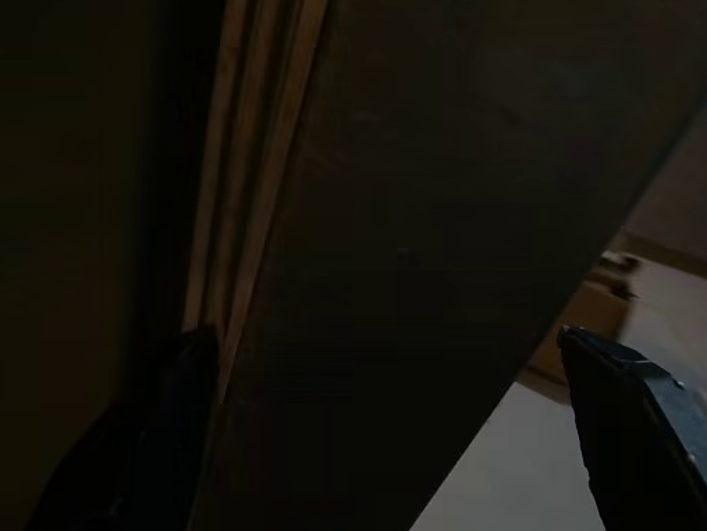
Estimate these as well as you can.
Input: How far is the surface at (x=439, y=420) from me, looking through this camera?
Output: 9.8 centimeters, roughly.
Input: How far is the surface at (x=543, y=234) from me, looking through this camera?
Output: 8.3 centimeters, roughly.
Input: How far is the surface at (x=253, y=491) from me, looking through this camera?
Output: 11.0 centimeters, roughly.
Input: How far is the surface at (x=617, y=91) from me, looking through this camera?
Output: 7.6 centimeters, roughly.
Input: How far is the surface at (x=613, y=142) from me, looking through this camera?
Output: 7.8 centimeters, roughly.
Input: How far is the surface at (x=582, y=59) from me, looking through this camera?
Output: 7.4 centimeters, roughly.
